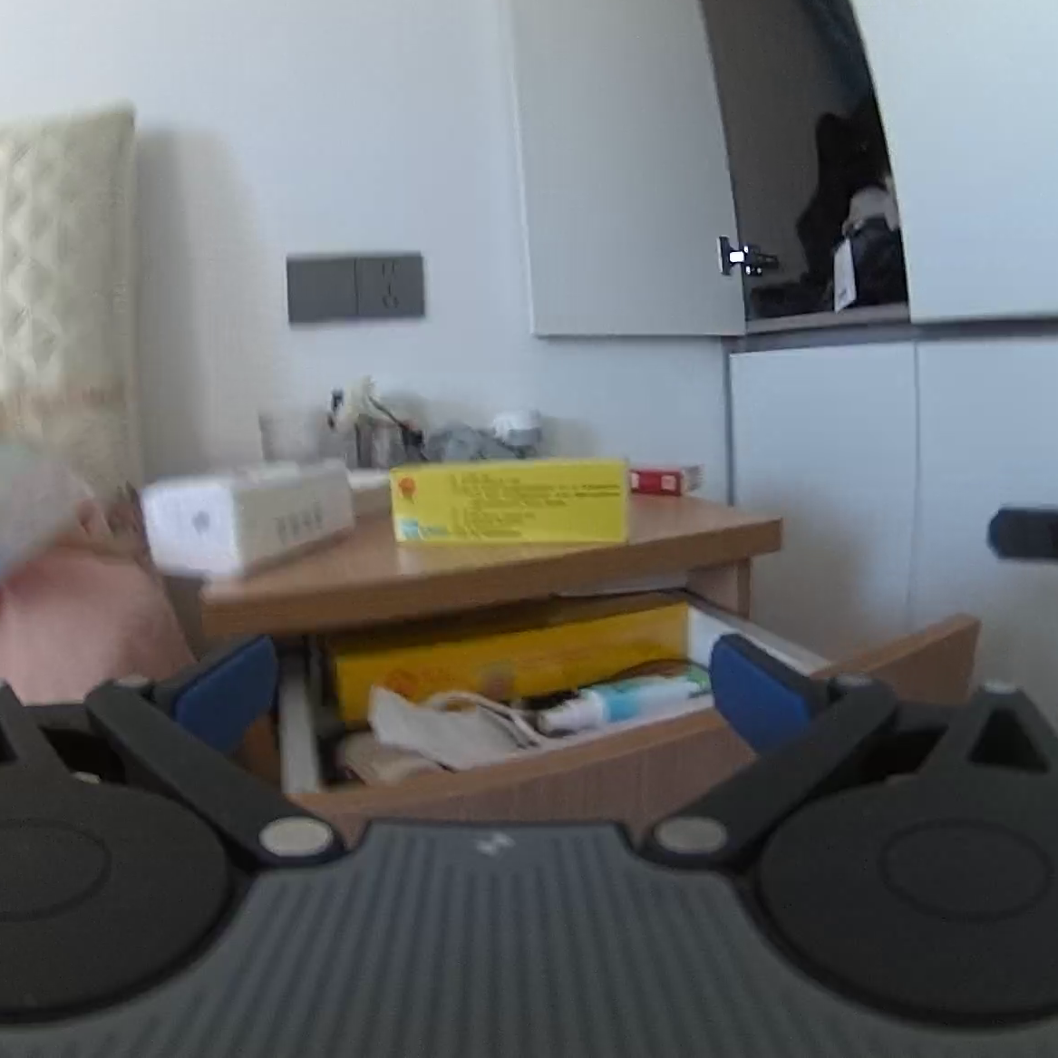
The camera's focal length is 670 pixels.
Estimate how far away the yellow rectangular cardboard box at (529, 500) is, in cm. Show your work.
True span ≈ 16.0 cm
Edge pixels: (392, 503), (628, 499)
Span in the image = √((628 − 392)² + (503 − 499)²) = 236 px
Distance = focal length × true span / span in the image = 670 × 16.0 / 236 = 45.4 cm
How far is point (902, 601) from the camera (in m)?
0.698
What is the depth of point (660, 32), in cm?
85.6
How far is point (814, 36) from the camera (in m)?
0.944
